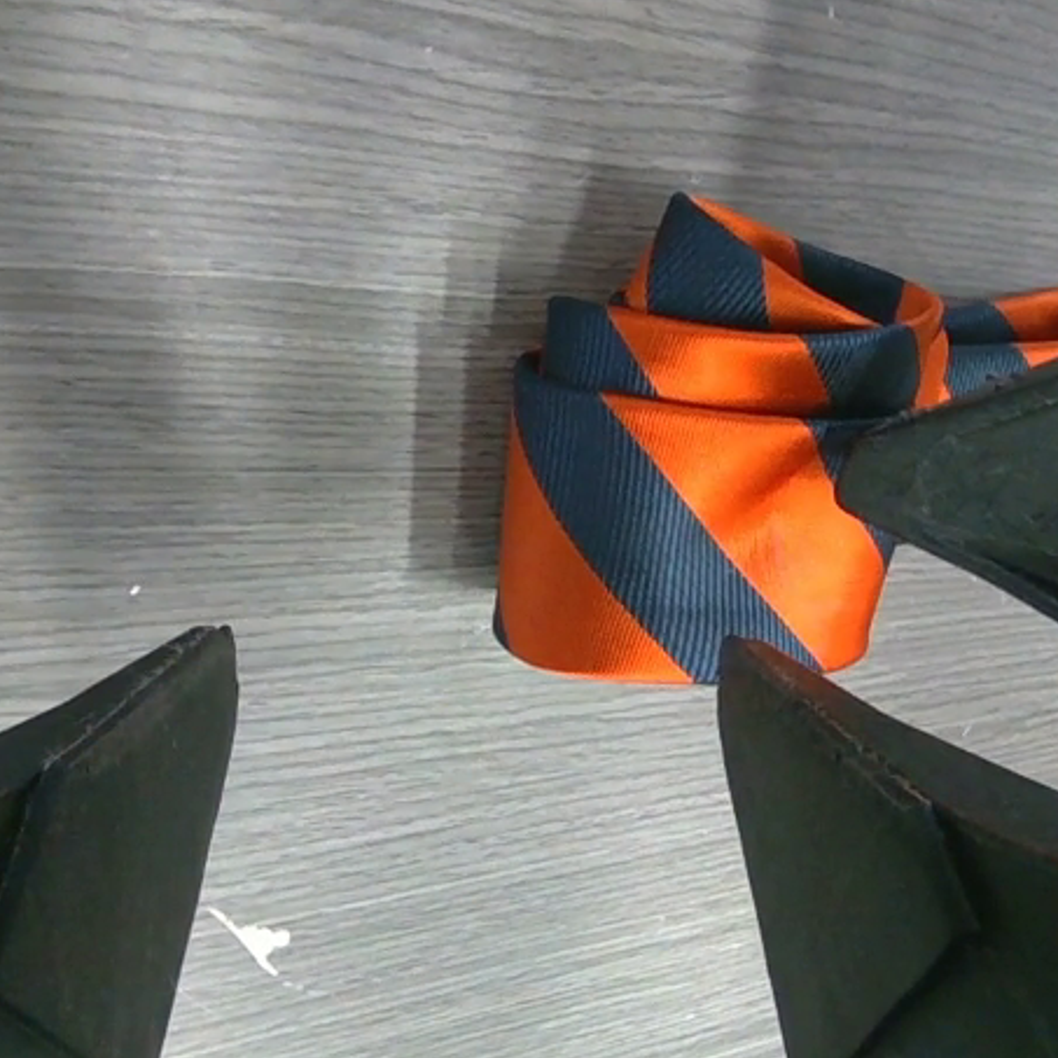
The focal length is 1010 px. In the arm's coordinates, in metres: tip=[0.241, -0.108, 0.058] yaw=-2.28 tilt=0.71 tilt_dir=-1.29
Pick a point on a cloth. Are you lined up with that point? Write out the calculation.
Cloth: at (699, 391)
Going straight down, the gripper lands at: (369, 555)
Error right in the image ≈ 0.043 m
Error up in the image ≈ 0.034 m
Image right, in the arm's axes = (cos(yaw), sin(yaw)) = (cos(-2.28), sin(-2.28)) = (-0.651, -0.759)
Image up, in the arm's axes = (-sin(yaw), cos(yaw)) = (0.759, -0.651)
Move = error right × image right + error up × image up = 0.043 × (-0.651, -0.759) + 0.034 × (0.759, -0.651) = (-0.002, -0.055) m
Goal = tip + move = (0.241, -0.108) + (-0.002, -0.055) = (0.239, -0.163) m
Length of the move = √((-0.002)² + (-0.055)²) = 0.055 m
Lined up (within 0.02 m)? 0.055 ≥ 0.02, so no
